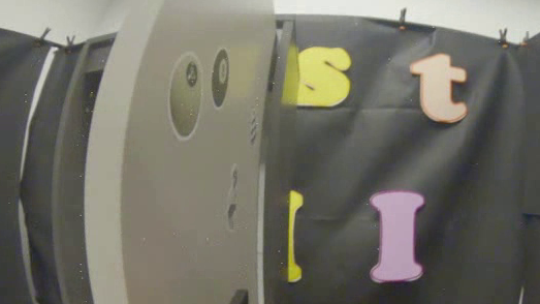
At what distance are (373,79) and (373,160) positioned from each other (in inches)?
11.07

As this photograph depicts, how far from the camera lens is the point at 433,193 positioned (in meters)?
0.849

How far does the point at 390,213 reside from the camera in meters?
0.865

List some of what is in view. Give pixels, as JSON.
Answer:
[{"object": "cabinet door", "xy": [181, 190]}]

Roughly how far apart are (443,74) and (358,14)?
37.7cm

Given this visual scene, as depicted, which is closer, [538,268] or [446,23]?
[538,268]

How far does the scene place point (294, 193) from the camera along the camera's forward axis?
92.1 centimetres

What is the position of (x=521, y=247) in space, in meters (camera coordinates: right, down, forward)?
(0.712, 0.280, 0.732)

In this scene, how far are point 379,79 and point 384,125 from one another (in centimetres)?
16.7

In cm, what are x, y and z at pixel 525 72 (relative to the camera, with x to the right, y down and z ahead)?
(74.6, -34.6, 82.1)

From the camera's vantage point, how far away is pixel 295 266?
2.907 feet

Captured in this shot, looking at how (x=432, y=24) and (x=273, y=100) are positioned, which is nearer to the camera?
(x=273, y=100)

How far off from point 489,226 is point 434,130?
0.357 m

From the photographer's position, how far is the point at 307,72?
974 mm

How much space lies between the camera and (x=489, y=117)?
0.848 m

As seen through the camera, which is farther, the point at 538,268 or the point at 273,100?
the point at 538,268

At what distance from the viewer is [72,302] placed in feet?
1.540

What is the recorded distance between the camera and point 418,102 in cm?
90.9
